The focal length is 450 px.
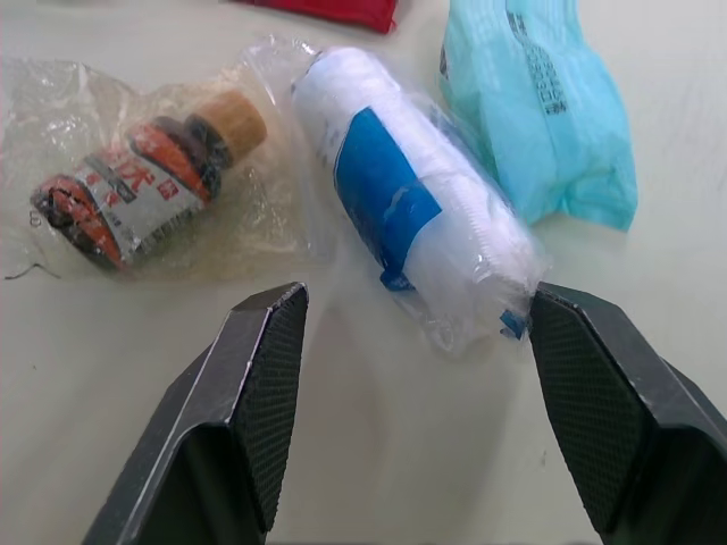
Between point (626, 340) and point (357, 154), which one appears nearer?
point (626, 340)

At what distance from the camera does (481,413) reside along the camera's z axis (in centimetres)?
10.4

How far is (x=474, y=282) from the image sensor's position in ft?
0.314

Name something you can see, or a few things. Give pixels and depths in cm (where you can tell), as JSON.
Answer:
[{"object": "blue label", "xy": [381, 182], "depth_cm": 11.1}, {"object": "teal packet", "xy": [535, 102], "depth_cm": 12.8}, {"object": "clear bag", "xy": [147, 182]}]

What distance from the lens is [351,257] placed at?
0.428ft

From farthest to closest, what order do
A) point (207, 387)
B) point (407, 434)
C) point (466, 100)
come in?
point (466, 100) → point (407, 434) → point (207, 387)

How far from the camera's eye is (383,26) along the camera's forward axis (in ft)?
0.585

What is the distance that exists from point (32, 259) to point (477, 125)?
0.452ft

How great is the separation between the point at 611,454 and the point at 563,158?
84 millimetres

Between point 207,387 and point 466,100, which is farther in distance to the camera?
point 466,100

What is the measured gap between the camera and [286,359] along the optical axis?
0.086 meters

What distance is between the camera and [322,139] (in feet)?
0.418

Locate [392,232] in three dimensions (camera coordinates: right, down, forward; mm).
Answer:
(7, -10, 109)

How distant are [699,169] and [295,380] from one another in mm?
146

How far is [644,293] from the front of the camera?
0.391 feet

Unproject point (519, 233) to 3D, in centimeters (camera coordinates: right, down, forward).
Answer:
(3.6, -0.9, 10.2)

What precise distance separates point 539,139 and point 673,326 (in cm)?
6.2

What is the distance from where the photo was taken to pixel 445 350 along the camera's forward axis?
112mm
